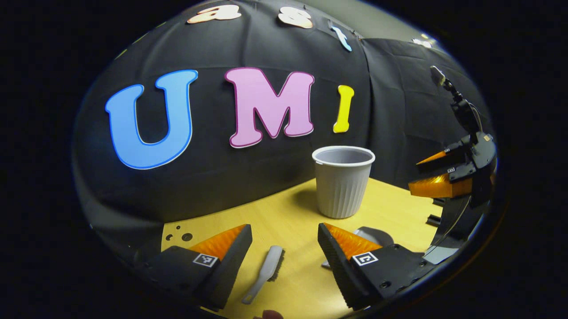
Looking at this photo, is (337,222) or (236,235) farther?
(337,222)

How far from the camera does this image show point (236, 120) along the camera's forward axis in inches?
13.96

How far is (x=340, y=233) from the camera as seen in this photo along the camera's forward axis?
0.106m

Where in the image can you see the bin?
(342,181)

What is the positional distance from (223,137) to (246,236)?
1.039 ft

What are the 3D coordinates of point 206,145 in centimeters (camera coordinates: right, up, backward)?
(-20.9, 5.0, -34.0)

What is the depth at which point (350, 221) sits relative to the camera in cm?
37.7

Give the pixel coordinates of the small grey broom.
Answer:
[265, 272]

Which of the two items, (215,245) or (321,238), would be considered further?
(321,238)

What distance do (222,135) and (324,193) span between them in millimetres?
334

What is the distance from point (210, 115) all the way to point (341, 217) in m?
0.504

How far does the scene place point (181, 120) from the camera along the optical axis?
271 millimetres

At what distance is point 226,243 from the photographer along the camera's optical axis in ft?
0.296

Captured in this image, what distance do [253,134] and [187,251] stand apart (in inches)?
14.68

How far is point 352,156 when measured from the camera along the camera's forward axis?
43.7 centimetres

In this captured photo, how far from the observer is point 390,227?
0.987 ft

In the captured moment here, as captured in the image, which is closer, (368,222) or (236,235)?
(236,235)

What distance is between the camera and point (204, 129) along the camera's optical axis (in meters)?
0.321

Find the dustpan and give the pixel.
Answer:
[372, 235]

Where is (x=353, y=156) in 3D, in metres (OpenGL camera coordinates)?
(0.234, 0.022, -0.434)

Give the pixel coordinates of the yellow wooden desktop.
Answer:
(293, 212)
